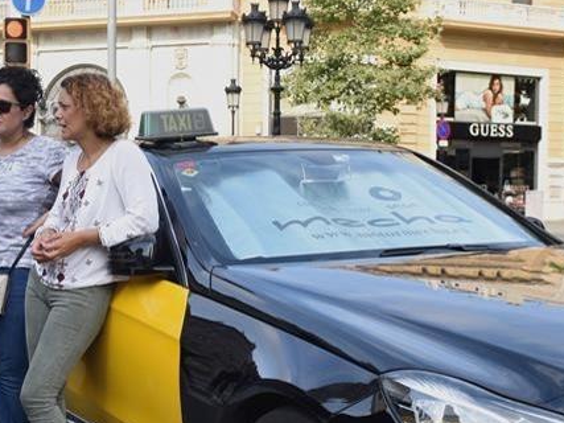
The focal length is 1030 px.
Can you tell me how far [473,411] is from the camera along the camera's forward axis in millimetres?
2660

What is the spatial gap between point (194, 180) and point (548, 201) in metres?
33.8

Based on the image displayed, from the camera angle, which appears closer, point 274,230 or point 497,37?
point 274,230

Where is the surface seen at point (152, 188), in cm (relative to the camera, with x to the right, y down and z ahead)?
(-48, -9, 380)

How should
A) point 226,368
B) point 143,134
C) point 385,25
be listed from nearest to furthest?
point 226,368
point 143,134
point 385,25

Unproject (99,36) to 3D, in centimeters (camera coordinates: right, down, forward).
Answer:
(-588, -568, 3305)

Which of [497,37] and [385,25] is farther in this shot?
[497,37]

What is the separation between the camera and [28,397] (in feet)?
12.5

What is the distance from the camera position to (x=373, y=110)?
23157mm

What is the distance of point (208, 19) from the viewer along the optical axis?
3228 centimetres

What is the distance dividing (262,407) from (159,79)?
30.2m

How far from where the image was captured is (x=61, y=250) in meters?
3.74

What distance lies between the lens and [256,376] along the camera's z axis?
314 centimetres

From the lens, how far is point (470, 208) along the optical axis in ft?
15.1

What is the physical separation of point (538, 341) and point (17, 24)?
8.12m

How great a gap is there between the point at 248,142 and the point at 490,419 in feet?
7.36

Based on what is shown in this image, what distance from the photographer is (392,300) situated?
321 cm

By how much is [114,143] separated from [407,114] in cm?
3072

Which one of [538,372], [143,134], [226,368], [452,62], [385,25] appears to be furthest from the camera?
[452,62]

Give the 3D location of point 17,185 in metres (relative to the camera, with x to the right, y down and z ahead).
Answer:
(-1.09, -0.11, 4.19)

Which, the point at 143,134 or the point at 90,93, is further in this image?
the point at 143,134

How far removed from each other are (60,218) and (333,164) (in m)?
1.24

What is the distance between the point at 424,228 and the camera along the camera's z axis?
426cm
